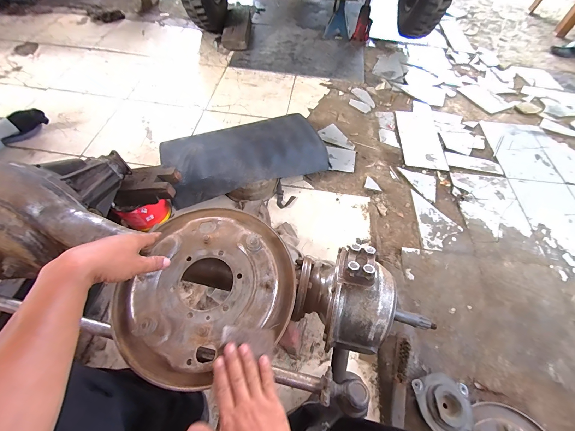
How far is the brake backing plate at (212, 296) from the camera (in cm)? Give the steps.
Opposite edges: (112, 298), (295, 298)
Actual span ≈ 32.1 cm
Span in the image = 295 - 112 = 183 px
Focal length ≈ 250 px
Depth = focal length × actual span / span in the image = 250 × 32.1 / 183 = 43.9 cm
